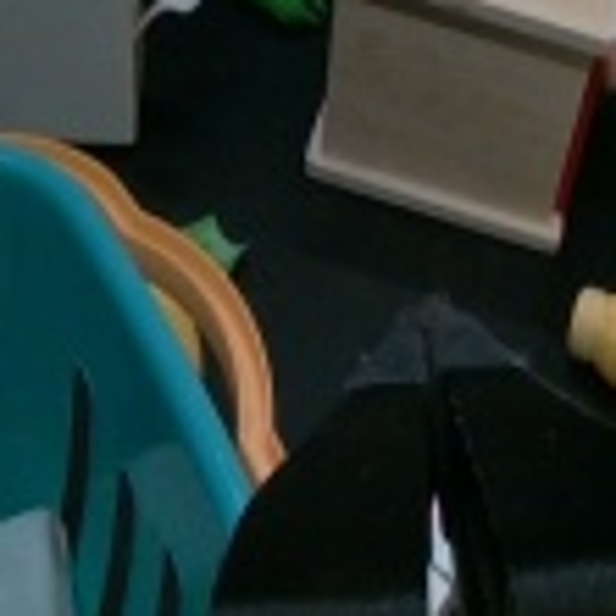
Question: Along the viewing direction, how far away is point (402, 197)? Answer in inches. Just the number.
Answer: 17.8

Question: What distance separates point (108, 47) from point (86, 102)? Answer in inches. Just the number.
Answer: 1.1

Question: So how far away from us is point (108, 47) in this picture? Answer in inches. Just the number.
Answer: 16.7

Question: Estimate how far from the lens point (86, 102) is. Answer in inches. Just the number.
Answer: 17.3

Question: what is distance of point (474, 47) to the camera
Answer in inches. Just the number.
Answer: 15.8

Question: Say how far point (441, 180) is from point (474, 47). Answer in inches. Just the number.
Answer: 2.5

